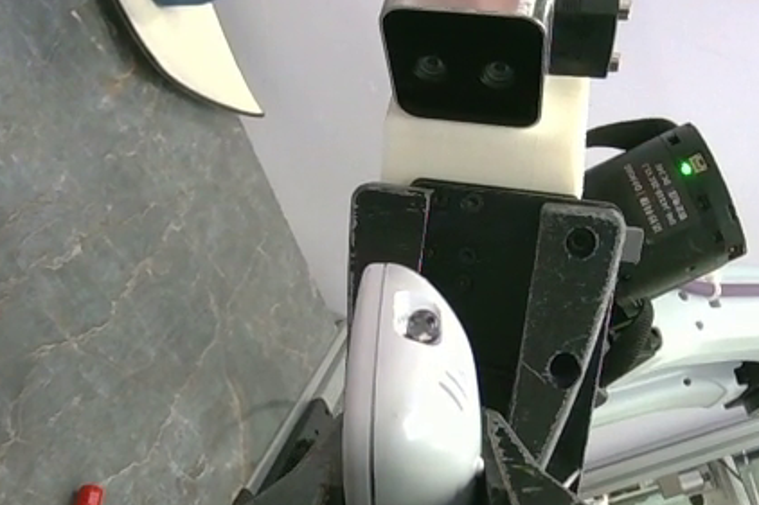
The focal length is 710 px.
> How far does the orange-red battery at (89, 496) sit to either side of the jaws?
15.2 cm left
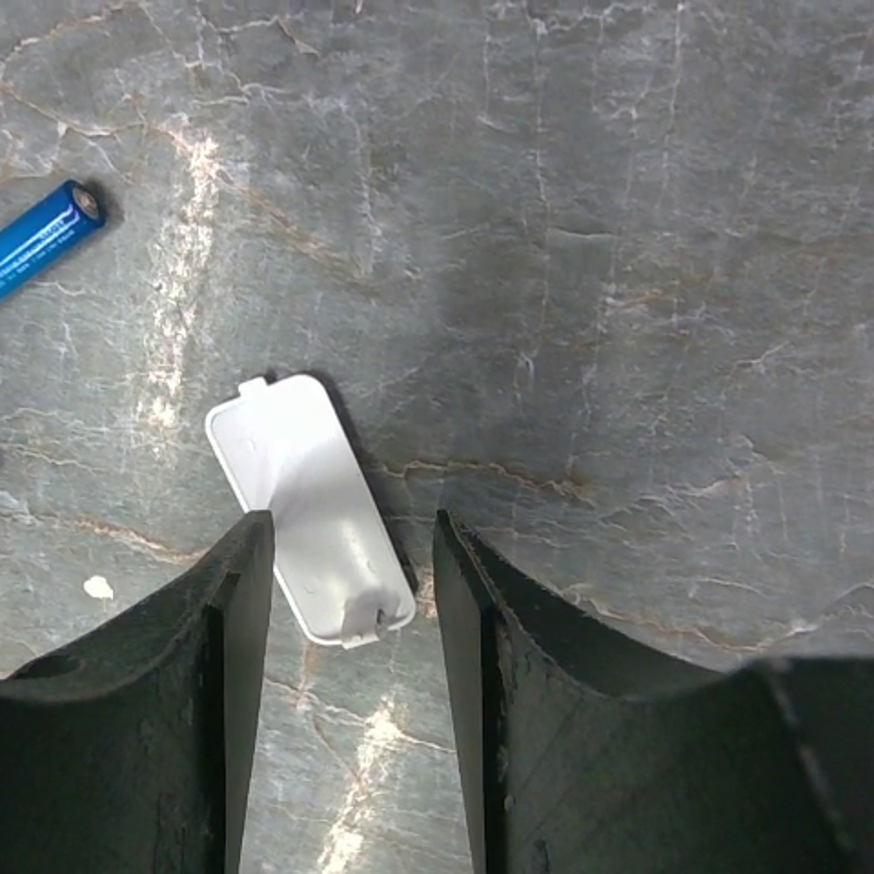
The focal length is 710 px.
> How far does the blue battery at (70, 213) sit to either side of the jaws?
5.1 cm left
